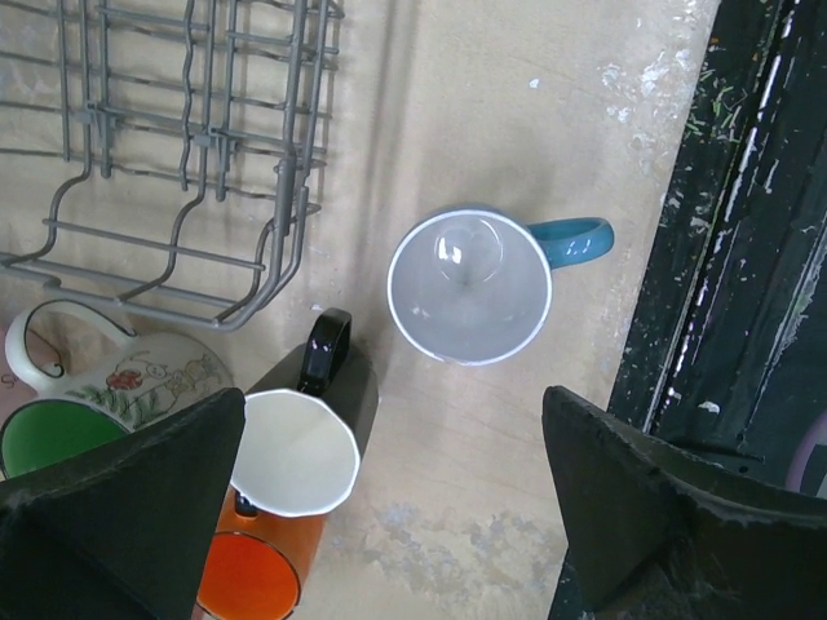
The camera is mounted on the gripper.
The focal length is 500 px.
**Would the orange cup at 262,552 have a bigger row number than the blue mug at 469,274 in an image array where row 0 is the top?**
yes

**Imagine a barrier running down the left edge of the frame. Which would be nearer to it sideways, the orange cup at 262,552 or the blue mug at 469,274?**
the orange cup

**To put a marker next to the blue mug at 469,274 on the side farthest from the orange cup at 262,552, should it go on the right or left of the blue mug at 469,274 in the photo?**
right

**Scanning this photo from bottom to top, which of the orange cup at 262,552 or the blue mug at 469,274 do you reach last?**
the blue mug

